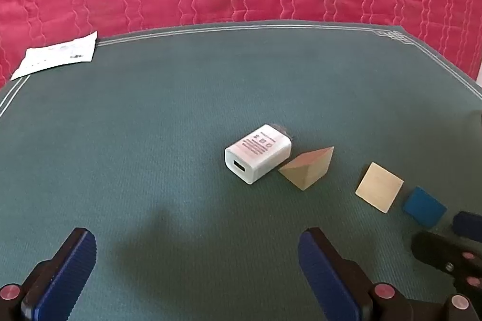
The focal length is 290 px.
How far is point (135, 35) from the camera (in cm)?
47.7
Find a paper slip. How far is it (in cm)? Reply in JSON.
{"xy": [58, 56], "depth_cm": 42.7}
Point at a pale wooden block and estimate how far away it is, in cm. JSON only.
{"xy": [379, 186], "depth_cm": 18.5}
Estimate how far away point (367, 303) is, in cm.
6.4
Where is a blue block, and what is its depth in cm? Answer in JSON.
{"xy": [424, 205], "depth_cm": 16.5}
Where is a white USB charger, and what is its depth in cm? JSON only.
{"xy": [258, 153], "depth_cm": 20.6}
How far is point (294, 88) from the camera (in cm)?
31.1
